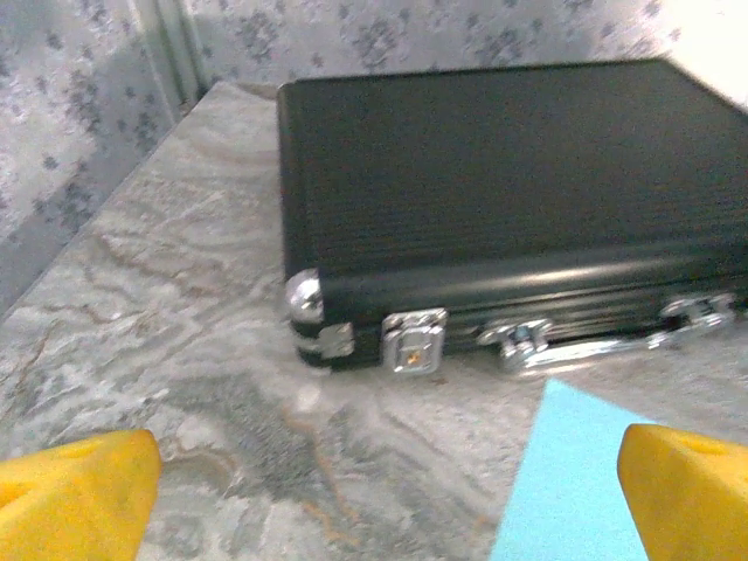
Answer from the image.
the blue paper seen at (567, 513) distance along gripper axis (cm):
6.3
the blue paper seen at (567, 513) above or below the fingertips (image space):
below
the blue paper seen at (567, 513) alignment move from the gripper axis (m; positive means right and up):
(+0.077, -0.100)
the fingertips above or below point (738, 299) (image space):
below
